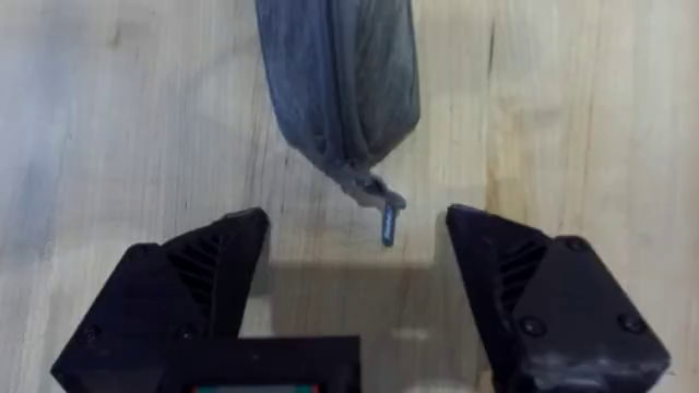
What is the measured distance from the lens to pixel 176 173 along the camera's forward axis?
214 mm

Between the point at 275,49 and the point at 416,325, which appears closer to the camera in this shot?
the point at 275,49

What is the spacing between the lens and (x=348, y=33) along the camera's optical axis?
0.137 metres

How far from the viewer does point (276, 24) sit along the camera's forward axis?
6.92 inches

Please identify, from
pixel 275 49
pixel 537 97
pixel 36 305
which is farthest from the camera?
pixel 537 97

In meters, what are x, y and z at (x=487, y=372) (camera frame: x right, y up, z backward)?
(0.075, -0.103, -0.224)

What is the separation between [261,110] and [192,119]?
0.037 m

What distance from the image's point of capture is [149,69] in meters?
0.216

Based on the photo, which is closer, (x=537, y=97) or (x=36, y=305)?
(x=36, y=305)

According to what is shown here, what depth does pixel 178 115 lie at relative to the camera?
8.52 inches

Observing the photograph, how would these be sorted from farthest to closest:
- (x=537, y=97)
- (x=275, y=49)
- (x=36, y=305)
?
(x=537, y=97) → (x=36, y=305) → (x=275, y=49)

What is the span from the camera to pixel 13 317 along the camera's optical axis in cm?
20.1

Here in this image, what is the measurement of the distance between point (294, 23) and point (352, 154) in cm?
5.8

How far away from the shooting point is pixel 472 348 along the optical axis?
22.4 cm

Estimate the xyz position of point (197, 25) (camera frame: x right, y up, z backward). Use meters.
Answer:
(-0.087, 0.091, -0.221)

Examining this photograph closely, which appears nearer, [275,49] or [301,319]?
[275,49]

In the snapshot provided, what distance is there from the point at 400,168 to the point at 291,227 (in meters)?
0.070

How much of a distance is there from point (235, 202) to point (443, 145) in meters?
0.121

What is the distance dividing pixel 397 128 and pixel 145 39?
0.146 m

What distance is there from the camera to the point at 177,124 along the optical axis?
0.709ft

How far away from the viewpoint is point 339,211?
222mm

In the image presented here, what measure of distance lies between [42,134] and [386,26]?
0.615 feet

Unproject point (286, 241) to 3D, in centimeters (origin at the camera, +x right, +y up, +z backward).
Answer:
(-3.7, -2.8, -21.8)
